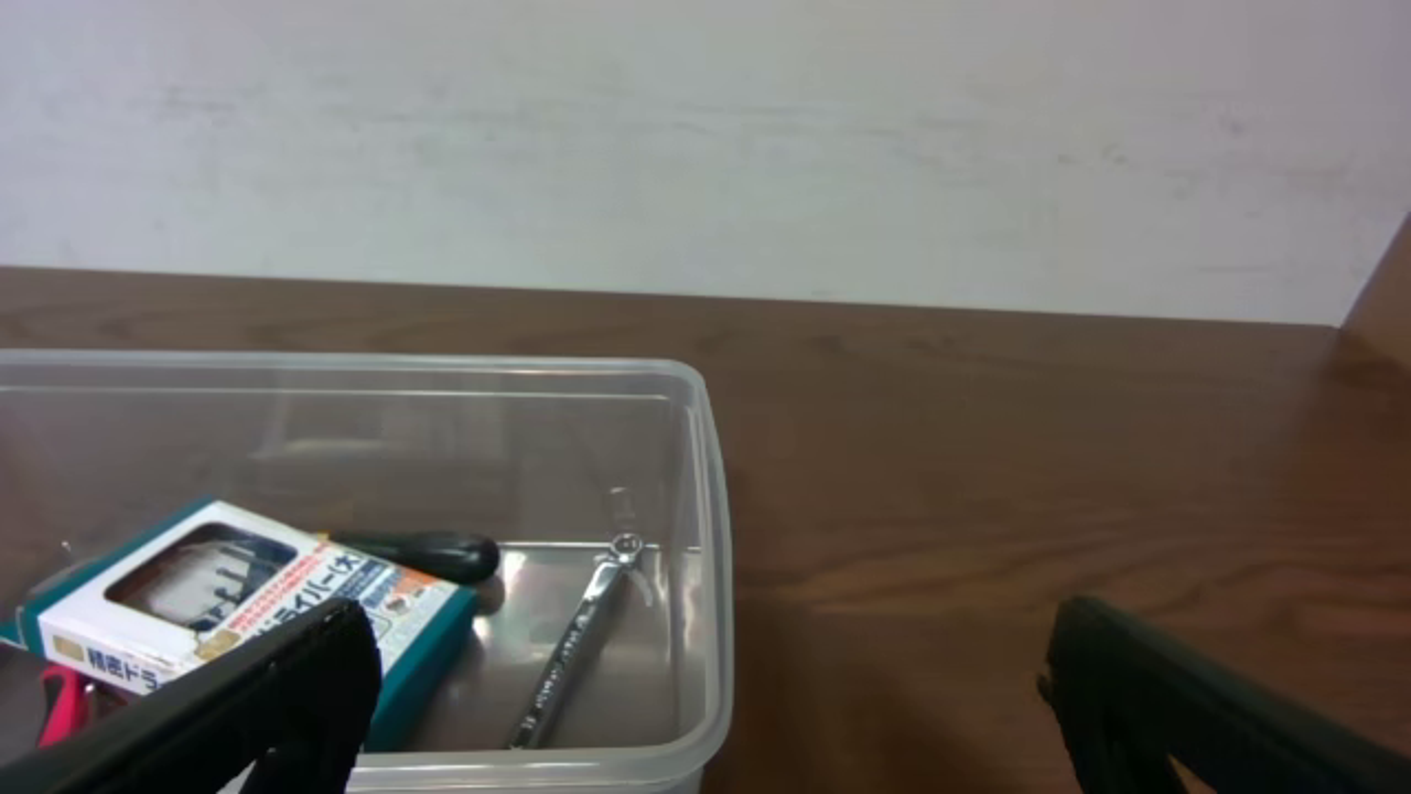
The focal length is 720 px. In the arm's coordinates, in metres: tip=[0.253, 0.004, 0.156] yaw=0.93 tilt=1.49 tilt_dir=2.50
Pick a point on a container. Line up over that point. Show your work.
Container: pixel (521, 451)
Where the gripper would land: below the image
Offset right in the image ~ -0.080 m
Offset up in the image ~ 0.199 m
Image right, in the arm's axes = (cos(yaw), sin(yaw)) = (cos(0.93), sin(0.93)) = (0.598, 0.802)
Image up, in the arm's axes = (-sin(yaw), cos(yaw)) = (-0.802, 0.598)
Move = offset right * image right + offset up * image up = -0.080 * (0.598, 0.802) + 0.199 * (-0.802, 0.598) = (-0.207, 0.055) m
Target = tip + move = (0.253, 0.004) + (-0.207, 0.055) = (0.046, 0.059) m
Distance to move = sqrt((-0.207)**2 + 0.055**2) = 0.214 m
Lined up to begin with (within 0.02 m)? 0.214 >= 0.02, so no
